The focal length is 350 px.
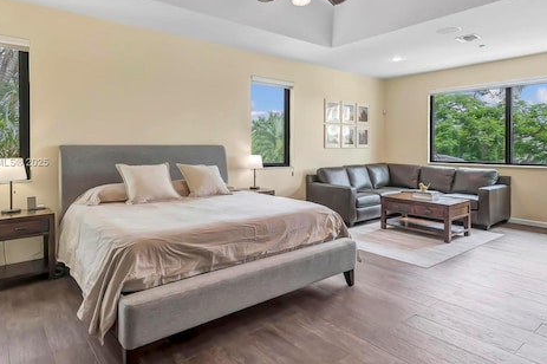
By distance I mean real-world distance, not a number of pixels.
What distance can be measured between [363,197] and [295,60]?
2480mm

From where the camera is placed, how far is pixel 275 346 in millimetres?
2303

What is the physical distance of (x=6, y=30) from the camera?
10.9 ft

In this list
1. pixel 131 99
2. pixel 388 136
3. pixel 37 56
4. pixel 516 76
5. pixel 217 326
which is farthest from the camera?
pixel 388 136

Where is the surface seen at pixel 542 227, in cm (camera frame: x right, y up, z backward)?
(413, -69, -544)

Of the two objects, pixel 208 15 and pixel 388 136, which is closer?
pixel 208 15

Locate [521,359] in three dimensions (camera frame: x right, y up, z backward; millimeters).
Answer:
(1467, -1046, -2141)

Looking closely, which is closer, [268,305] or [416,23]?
[268,305]

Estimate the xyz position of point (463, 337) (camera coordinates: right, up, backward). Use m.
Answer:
(1.26, -1.02, -2.39)

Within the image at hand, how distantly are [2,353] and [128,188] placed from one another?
166 cm

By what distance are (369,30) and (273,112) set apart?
2.07 metres

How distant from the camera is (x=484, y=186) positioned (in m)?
5.58

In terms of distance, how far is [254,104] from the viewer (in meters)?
5.47

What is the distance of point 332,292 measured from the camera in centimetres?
313

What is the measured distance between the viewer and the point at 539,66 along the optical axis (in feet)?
17.3

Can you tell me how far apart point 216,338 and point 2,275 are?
217 cm

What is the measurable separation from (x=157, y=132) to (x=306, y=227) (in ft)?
7.90

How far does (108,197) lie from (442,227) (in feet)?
15.1

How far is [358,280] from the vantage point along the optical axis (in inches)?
133

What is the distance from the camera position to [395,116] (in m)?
7.35

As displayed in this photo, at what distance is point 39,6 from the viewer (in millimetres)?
3465

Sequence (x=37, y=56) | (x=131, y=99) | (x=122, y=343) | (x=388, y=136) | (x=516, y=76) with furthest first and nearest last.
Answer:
(x=388, y=136), (x=516, y=76), (x=131, y=99), (x=37, y=56), (x=122, y=343)

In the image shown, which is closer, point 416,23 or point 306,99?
point 416,23
